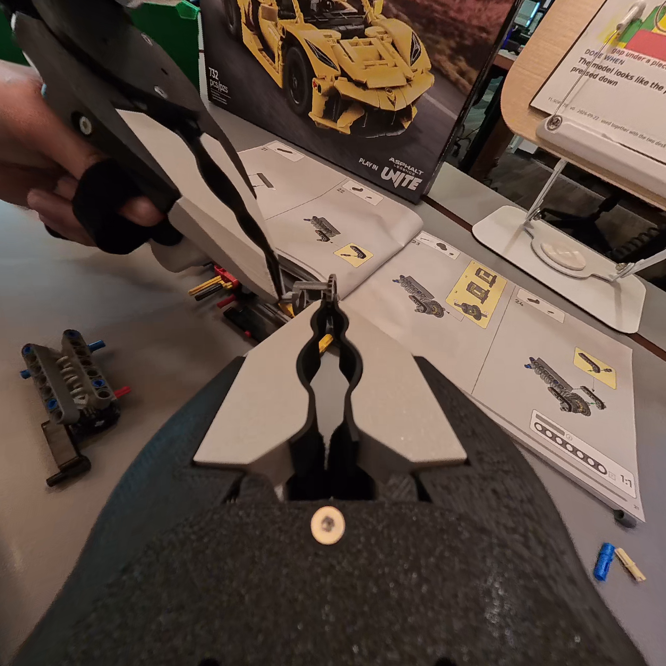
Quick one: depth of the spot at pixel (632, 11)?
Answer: 22.9 cm
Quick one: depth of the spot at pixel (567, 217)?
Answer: 187.7 cm
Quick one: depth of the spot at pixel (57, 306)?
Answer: 19.7 cm
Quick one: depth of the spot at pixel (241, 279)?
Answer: 14.6 cm
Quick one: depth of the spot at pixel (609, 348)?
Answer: 29.4 cm
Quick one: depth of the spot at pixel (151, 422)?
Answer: 16.7 cm
